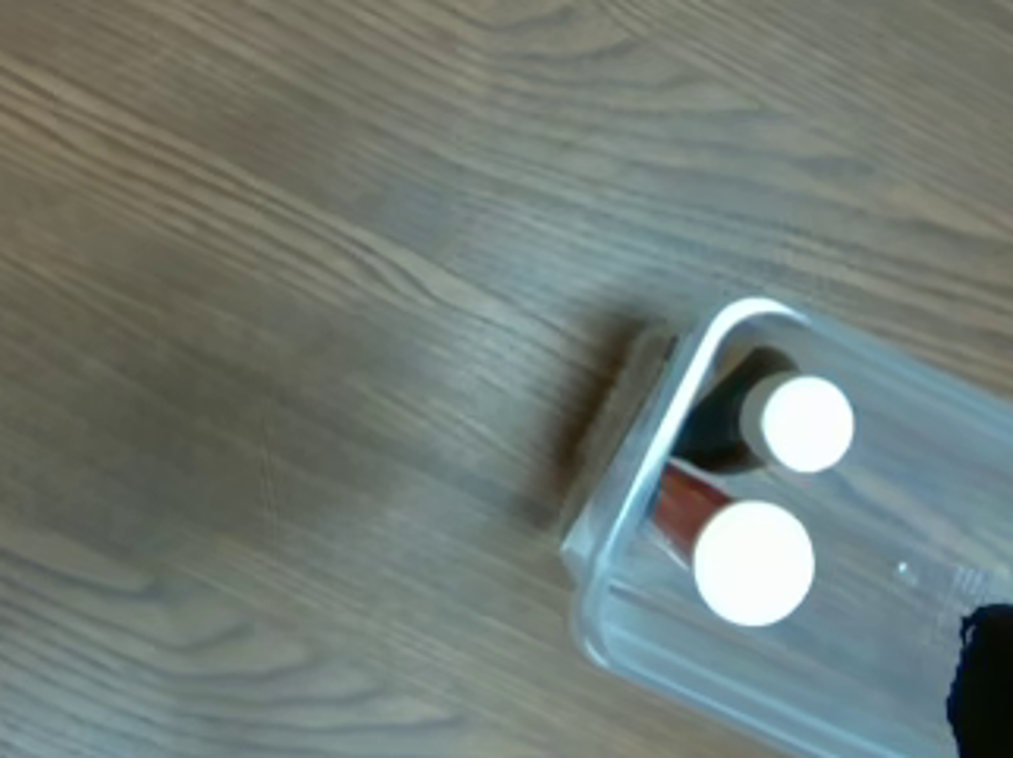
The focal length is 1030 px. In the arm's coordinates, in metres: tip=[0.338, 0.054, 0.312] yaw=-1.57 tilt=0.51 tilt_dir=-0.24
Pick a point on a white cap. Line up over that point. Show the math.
White cap: at (756, 551)
Where the gripper would land: (359, 392)
Gap right in the picture ≈ 0.106 m
Gap up in the picture ≈ -0.034 m
Picture right, in the arm's axes = (cos(yaw), sin(yaw)) = (cos(-1.57), sin(-1.57)) = (0.001, -1.000)
Picture up, in the arm's axes = (-sin(yaw), cos(yaw)) = (1.000, 0.001)
Move = gap right × picture right + gap up × picture up = 0.106 × (0.001, -1.000) + (-0.034) × (1.000, 0.001) = (-0.034, -0.106) m
New position = tip + move = (0.338, 0.054) + (-0.034, -0.106) = (0.304, -0.052) m
Distance to move = √((-0.034)² + (-0.106)²) = 0.111 m
Lined up already (within 0.02 m)? 0.111 ≥ 0.02, so no
